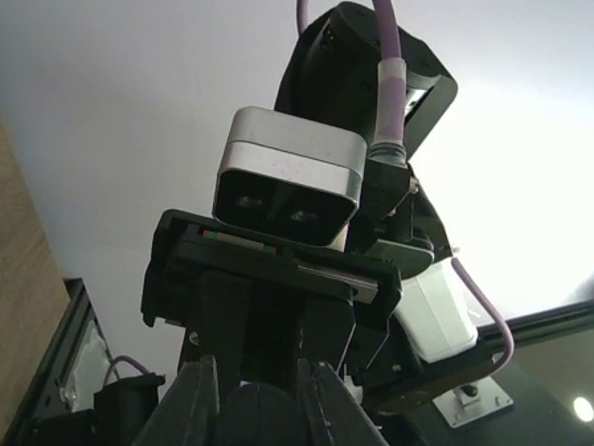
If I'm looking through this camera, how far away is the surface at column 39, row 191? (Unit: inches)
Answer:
28.2 in
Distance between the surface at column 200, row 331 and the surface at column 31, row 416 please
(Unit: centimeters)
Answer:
45.3 cm
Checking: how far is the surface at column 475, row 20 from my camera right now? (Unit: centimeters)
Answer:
75.6 cm
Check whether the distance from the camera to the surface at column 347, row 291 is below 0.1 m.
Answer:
nope
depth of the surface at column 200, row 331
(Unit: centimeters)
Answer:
18.1 cm
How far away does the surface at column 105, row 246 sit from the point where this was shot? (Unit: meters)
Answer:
0.769 m
